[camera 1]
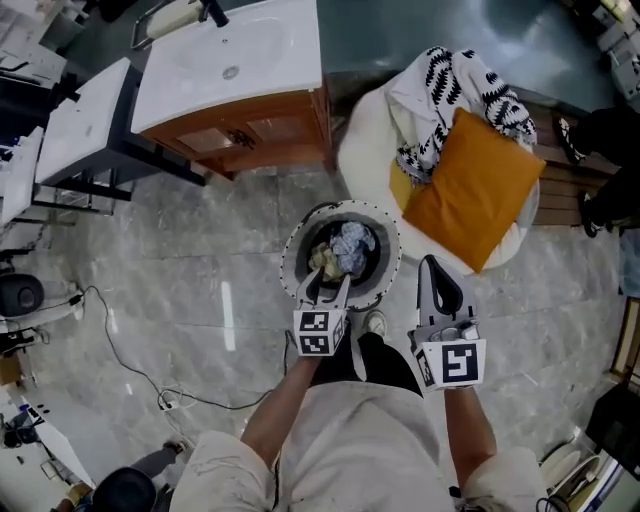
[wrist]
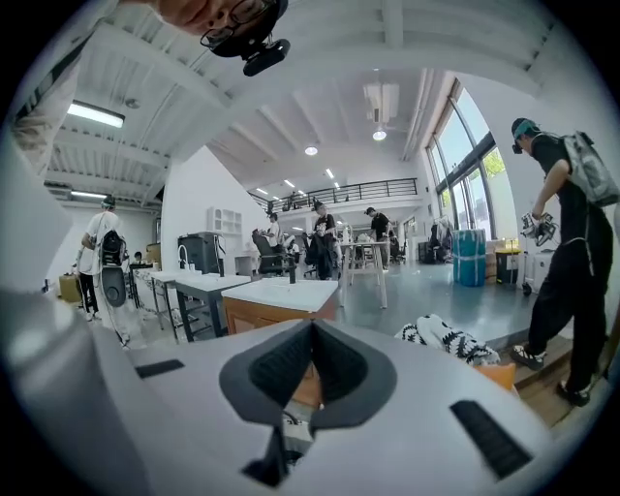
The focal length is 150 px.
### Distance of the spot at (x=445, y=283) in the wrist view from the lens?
It's roughly 2.06m from the lens.

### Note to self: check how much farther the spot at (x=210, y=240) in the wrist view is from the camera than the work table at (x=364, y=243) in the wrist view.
Approximately 0.64m.

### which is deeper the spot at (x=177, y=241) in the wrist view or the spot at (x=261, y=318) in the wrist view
Probably the spot at (x=177, y=241) in the wrist view.

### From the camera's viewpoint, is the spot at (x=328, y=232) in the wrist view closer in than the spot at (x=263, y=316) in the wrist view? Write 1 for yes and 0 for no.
0

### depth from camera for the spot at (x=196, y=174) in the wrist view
About 2.84m from the camera.

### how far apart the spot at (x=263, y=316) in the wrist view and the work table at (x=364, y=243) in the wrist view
Around 1.25m.

